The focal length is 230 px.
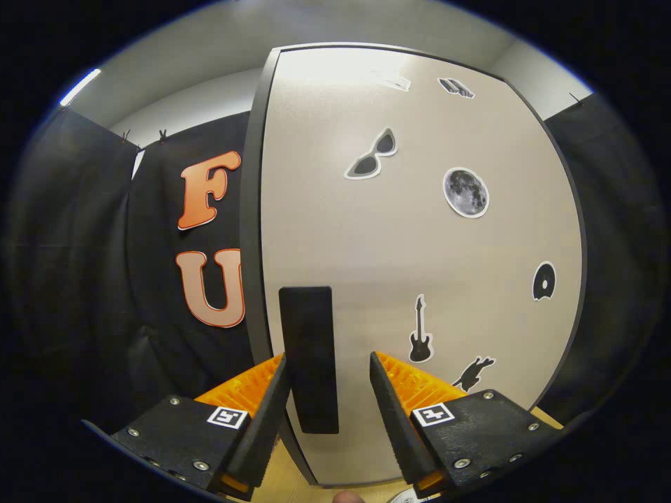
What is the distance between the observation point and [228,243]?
0.694m

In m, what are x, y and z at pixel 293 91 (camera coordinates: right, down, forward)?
(-0.038, -0.173, 0.161)

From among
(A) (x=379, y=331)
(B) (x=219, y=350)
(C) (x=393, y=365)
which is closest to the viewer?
(C) (x=393, y=365)

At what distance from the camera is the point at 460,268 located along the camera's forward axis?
0.489ft

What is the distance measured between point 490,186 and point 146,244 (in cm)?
109.3

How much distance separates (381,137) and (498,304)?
0.579 ft

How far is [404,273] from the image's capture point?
150mm

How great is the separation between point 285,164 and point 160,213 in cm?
90.9

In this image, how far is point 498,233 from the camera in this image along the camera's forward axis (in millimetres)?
150

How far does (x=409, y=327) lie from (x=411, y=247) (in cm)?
6.4

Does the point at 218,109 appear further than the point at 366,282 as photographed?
Yes

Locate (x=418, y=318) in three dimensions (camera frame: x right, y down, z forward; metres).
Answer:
(0.058, 0.053, 0.146)

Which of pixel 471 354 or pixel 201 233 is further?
pixel 201 233

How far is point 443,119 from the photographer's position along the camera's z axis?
0.155m

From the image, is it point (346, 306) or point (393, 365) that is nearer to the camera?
point (393, 365)

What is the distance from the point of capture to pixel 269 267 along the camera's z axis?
0.150 m

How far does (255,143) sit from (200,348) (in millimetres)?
886

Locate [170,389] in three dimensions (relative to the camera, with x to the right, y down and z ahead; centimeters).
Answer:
(-73.9, 69.6, 62.5)

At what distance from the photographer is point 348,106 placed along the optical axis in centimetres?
15.6

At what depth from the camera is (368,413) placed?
0.470 ft

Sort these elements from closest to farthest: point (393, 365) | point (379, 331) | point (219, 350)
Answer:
1. point (393, 365)
2. point (379, 331)
3. point (219, 350)

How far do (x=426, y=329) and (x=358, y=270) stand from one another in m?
0.069

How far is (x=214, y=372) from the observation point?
69.1cm
